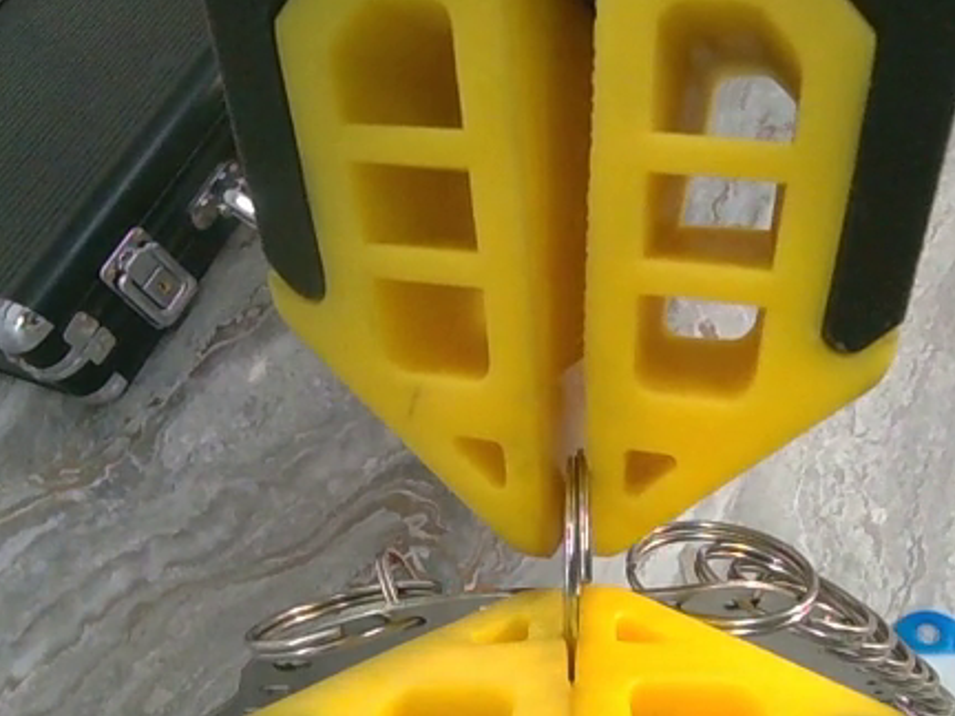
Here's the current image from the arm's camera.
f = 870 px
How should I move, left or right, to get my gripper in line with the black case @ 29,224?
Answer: Left
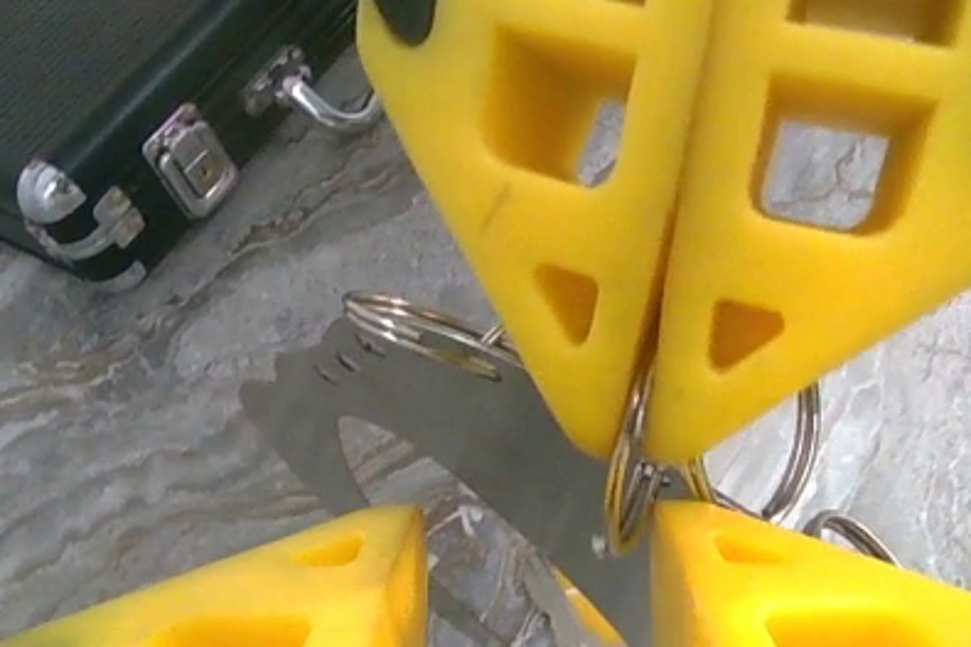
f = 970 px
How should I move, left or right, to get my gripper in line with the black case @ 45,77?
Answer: Left
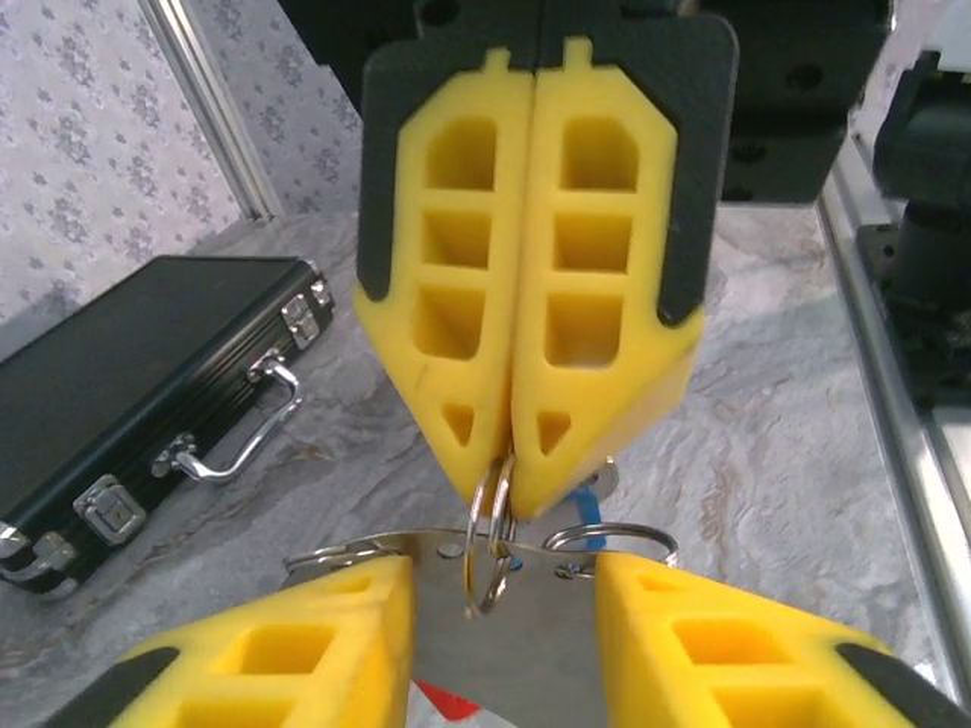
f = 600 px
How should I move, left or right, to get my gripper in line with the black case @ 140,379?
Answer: Left
